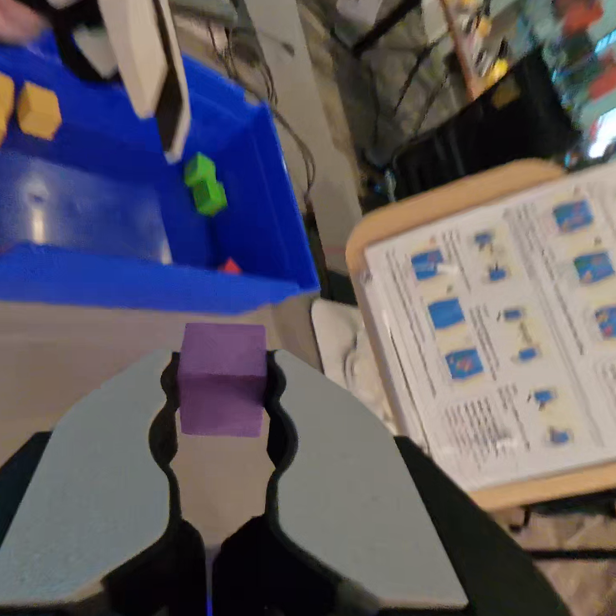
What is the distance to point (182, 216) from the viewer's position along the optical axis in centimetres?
48.7

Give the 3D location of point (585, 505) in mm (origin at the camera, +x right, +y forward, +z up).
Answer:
(1071, 1923, -816)

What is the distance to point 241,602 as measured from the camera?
35.1 centimetres

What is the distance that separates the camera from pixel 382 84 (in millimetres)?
4059

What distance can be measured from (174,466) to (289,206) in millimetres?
276

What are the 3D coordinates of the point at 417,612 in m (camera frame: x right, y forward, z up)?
(0.015, 0.060, -0.043)

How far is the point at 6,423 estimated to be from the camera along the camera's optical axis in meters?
0.262

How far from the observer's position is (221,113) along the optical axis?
48.5 centimetres

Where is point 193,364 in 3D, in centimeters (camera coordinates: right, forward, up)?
(-3.2, 11.7, -1.6)

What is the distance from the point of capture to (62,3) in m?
0.187

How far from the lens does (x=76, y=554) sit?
0.058 metres

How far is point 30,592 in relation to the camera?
0.051 meters

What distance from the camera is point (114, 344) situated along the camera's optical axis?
1.172 ft

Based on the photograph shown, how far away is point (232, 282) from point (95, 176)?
17.8cm

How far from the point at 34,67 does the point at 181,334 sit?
0.804 ft
